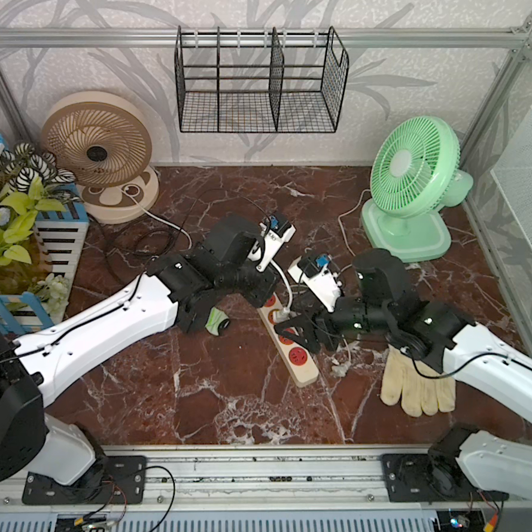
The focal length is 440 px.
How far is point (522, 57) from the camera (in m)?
0.981
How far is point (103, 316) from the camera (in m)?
0.495
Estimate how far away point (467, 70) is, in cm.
105.6
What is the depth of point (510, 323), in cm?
94.3
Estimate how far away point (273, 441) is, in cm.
79.2
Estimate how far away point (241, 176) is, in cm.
121.0
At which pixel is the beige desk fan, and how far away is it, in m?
(101, 142), 0.938 m
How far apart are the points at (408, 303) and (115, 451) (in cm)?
58.3
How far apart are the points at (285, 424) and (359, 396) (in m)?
0.154
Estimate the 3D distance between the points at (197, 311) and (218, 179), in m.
0.659
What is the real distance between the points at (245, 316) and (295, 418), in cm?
22.3
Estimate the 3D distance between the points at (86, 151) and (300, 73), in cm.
53.1
